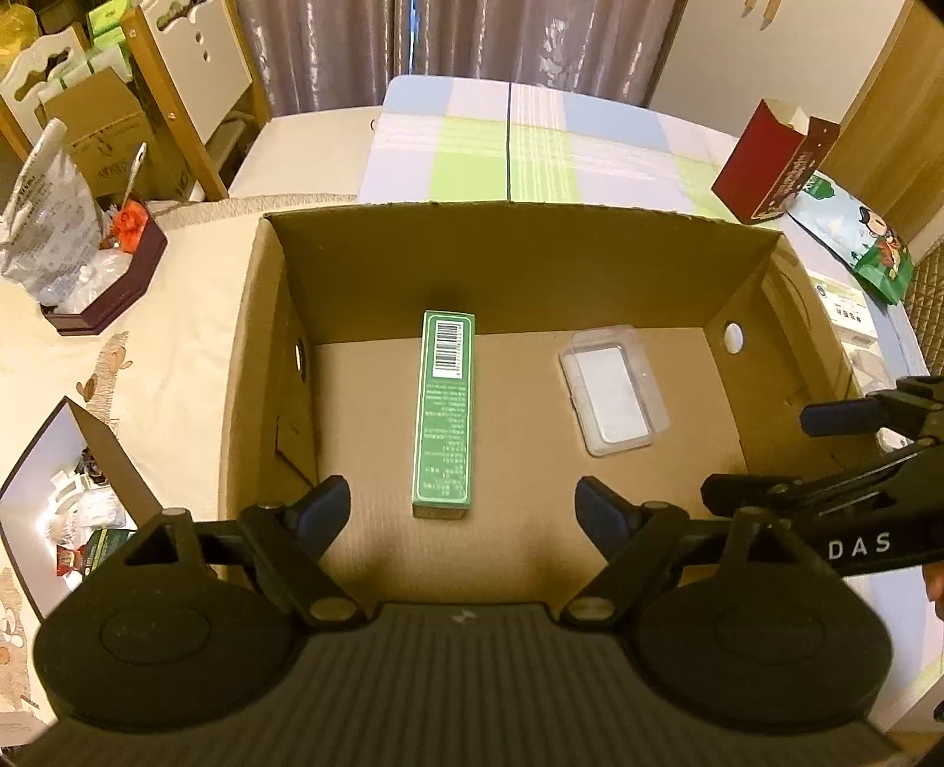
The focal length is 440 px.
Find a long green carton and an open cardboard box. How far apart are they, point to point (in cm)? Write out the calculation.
Long green carton: at (444, 413), depth ≈ 23.1 cm
Open cardboard box: at (531, 260), depth ≈ 25.2 cm
Offset across the image ≈ 10.1 cm
Depth offset = 25.2 − 23.1 = 2.1 cm
Total distance = √(offset across the image² + depth offset²) = √(10.1² + 2.1²) = 10.3 cm
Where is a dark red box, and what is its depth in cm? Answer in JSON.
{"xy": [773, 166], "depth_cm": 34.5}
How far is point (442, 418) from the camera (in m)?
0.230
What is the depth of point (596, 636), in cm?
5.4
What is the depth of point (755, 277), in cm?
27.1
